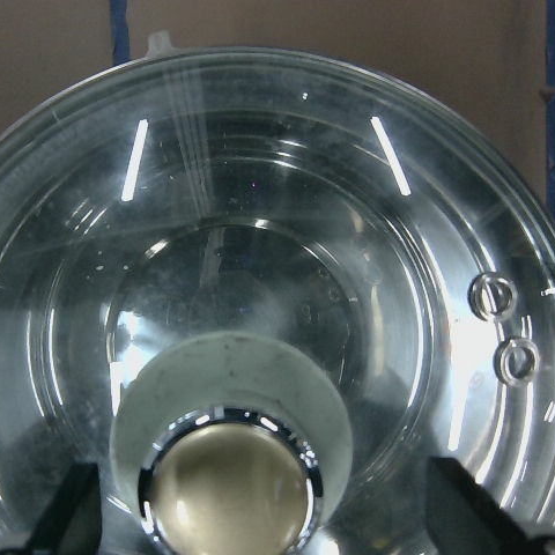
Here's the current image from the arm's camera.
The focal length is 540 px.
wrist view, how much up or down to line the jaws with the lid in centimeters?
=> 8.7 up
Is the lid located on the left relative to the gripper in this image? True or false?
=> false
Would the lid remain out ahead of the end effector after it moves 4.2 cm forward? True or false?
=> true
